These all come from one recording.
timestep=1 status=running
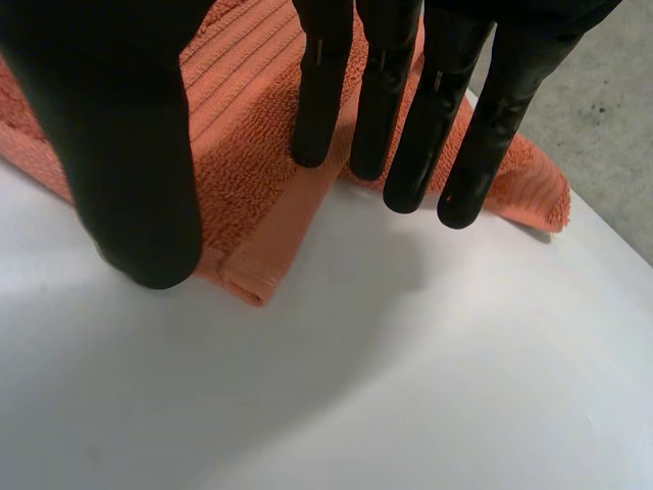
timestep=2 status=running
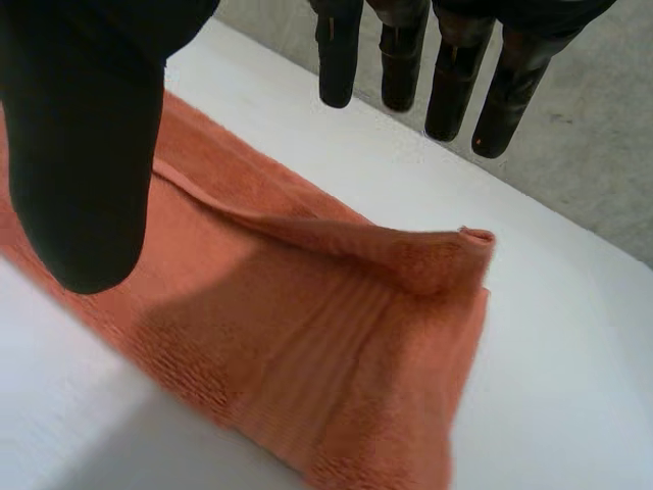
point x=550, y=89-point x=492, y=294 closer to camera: point x=492, y=294
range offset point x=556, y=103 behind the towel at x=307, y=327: 32.6 cm
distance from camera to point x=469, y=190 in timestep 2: 48.6 cm
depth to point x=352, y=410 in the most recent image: 17.2 cm
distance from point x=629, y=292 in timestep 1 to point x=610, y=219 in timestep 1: 17.8 cm
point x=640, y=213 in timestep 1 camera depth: 43.4 cm
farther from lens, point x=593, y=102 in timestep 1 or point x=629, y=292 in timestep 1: point x=593, y=102 in timestep 1
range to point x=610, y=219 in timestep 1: 45.1 cm
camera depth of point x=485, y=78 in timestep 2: 54.6 cm
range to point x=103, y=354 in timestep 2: 15.2 cm
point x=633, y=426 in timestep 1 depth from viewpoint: 17.7 cm
